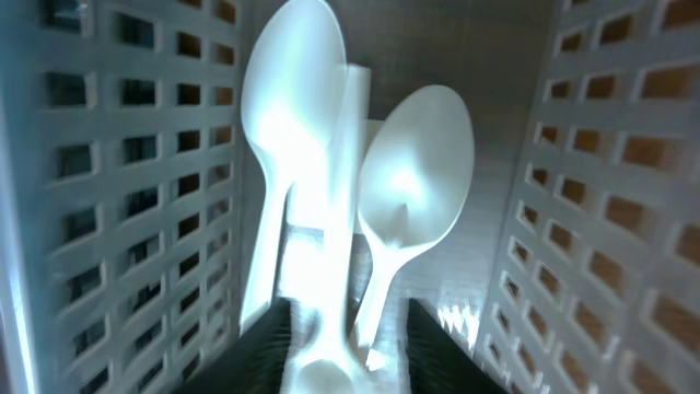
Operator: Horizontal and vertical move so the jaws point at the spoon seen at [419, 160]? Answer in a sentence.
Robot: Jog 2.6 centimeters to the right and 2.9 centimeters up.
Operator: What depth would a depth sensor at the camera report for the spoon seen at [419, 160]? Tell me briefly.
Robot: 12.8 centimeters from the camera.
